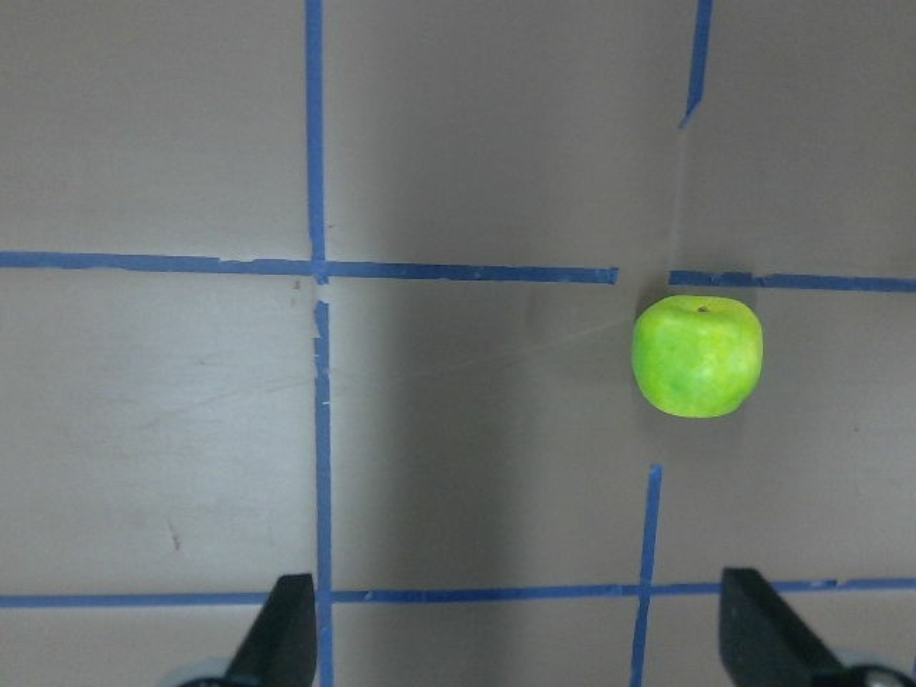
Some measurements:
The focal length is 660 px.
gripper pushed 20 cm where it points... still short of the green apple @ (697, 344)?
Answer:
Yes
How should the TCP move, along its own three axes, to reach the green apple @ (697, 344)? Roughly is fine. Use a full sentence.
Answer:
It's 12 cm to the right, 3 cm up and 24 cm forward in the gripper's frame.
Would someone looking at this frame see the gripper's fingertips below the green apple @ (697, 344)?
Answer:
Yes.
